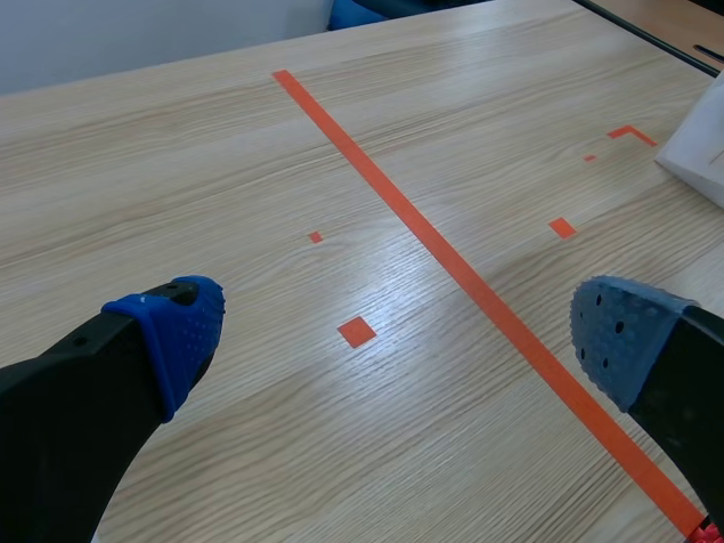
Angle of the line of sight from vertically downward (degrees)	35
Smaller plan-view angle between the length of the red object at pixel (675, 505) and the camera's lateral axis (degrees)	56
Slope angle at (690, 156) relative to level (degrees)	73
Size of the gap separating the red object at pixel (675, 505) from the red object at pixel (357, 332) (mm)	76
